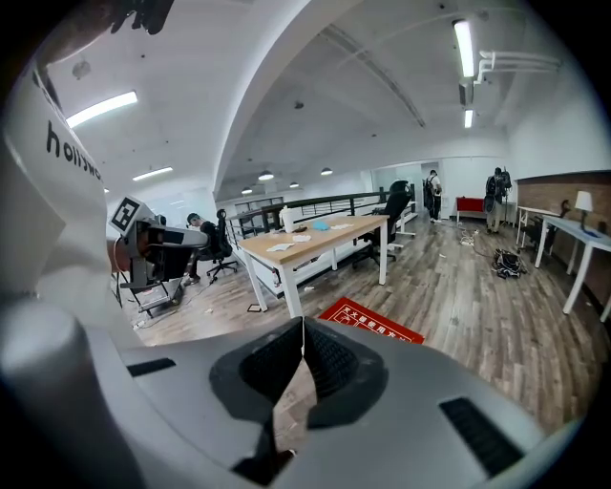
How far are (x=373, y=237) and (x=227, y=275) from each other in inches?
96.25

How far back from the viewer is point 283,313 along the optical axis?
1.332 metres

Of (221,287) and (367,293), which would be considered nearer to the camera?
(367,293)

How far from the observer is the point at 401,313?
1038mm

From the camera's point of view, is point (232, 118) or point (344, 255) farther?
point (344, 255)

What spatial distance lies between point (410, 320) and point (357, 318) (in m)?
0.865

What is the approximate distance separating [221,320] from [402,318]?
1730mm

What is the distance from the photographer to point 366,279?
165.5 centimetres

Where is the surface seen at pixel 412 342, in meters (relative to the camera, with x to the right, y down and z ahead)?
(0.332, 0.294, 0.335)

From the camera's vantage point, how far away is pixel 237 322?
1.276m

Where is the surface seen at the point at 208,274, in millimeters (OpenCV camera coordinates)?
(-1891, 544, 2514)

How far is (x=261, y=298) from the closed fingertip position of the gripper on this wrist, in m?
1.403

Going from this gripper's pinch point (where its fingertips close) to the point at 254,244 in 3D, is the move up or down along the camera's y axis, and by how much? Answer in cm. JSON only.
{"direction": "up", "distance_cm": 7.4}

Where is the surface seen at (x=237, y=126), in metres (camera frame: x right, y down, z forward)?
(-0.872, -1.550, 1.445)

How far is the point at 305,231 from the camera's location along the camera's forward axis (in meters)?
1.103

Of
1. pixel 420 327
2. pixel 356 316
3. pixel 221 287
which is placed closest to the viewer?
pixel 356 316

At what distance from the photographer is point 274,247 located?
31.34 inches

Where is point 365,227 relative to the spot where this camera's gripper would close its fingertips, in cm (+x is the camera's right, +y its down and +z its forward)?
(44.8, -19.3, 90.4)

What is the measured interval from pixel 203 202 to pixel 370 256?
5558 mm

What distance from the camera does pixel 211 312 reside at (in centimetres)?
143.8

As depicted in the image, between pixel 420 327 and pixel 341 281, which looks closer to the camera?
pixel 420 327

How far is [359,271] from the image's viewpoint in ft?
6.053

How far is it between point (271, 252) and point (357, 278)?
1.328 metres

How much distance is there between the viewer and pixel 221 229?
2379 mm

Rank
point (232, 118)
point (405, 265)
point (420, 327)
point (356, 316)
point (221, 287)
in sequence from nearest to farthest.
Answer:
1. point (356, 316)
2. point (420, 327)
3. point (232, 118)
4. point (405, 265)
5. point (221, 287)

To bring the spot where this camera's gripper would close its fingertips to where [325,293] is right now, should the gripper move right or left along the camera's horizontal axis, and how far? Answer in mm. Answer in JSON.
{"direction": "right", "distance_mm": 227}

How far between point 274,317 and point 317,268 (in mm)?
888
